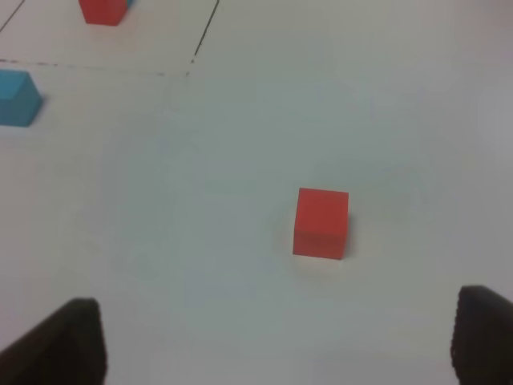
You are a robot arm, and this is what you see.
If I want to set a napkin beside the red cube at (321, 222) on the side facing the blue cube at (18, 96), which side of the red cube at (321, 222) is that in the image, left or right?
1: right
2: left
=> 2
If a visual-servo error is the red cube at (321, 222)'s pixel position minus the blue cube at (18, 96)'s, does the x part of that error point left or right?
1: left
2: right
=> 2
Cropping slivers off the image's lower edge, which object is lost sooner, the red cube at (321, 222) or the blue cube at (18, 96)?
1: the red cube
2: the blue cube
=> 1
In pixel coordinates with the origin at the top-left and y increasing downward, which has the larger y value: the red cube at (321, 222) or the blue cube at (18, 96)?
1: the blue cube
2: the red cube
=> 2
